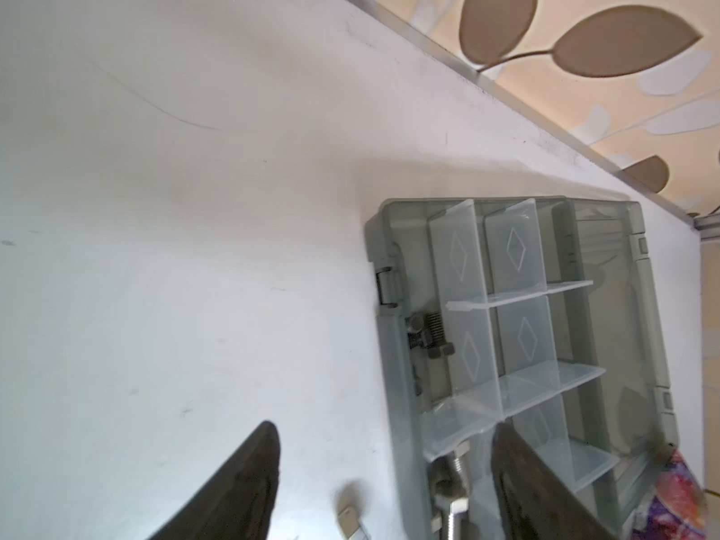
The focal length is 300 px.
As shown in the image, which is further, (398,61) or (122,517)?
(398,61)

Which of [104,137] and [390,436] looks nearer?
[104,137]

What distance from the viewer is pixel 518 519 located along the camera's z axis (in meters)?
0.07

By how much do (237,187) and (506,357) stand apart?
0.26 metres

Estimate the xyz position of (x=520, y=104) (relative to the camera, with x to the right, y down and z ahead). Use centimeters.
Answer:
(19.3, -18.5, 34.3)

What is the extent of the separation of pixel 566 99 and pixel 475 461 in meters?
0.38

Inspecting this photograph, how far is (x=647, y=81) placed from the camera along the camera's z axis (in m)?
0.29

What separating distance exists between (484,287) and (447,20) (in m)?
0.25

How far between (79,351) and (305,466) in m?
0.15

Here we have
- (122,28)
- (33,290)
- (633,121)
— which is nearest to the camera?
(33,290)

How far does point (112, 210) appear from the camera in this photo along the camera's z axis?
0.19 meters

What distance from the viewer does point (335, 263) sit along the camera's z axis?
23.1 cm

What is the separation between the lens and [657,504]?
0.32 m

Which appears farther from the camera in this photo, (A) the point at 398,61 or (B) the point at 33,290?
(A) the point at 398,61

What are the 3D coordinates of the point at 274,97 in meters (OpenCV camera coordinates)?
(-0.061, -0.118, 0.227)

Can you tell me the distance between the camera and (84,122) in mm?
188

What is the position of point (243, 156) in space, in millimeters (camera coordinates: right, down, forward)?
(-79, -73, 216)

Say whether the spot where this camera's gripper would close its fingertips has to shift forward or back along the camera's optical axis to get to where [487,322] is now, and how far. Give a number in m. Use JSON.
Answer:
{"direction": "forward", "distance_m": 0.110}

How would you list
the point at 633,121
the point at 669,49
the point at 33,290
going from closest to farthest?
the point at 33,290
the point at 669,49
the point at 633,121

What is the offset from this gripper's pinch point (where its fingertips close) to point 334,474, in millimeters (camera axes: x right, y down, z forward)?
(-25, 85, 124)

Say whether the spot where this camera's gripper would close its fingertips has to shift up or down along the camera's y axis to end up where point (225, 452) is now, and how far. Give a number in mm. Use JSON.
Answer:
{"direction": "down", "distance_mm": 55}

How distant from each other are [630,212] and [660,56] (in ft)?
0.58

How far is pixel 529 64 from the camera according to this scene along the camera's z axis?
30.4 cm

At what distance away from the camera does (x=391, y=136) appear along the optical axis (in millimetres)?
258

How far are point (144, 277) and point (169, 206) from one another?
0.04m

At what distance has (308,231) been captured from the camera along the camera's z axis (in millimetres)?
227

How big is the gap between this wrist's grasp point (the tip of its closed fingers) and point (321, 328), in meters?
0.13
